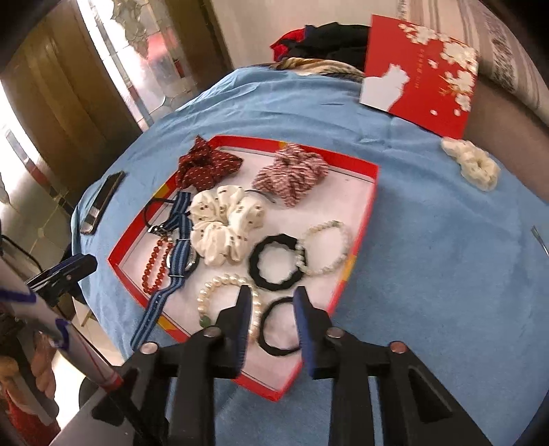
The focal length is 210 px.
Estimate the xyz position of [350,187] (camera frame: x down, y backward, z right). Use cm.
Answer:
(-6.1, -23.9, 9.7)

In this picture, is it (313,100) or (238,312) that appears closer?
(238,312)

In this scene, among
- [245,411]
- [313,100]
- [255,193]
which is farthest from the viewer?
[313,100]

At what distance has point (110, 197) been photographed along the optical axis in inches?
13.65

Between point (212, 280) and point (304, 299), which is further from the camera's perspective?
point (212, 280)

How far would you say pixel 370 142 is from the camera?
0.939ft

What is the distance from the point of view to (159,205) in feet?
0.90

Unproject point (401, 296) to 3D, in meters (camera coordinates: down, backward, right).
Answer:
(0.058, -0.170, 0.126)

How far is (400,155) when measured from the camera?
10.21 inches

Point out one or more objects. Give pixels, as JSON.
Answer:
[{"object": "red tray", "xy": [360, 220]}]

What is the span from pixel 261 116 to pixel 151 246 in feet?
1.07

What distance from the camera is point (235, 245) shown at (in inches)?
7.64

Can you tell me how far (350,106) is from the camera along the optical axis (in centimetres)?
36.2

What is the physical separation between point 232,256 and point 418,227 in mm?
207

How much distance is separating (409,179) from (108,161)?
40.04 inches

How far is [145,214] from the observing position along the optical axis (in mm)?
256

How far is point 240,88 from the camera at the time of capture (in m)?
0.48

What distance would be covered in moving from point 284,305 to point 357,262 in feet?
0.27
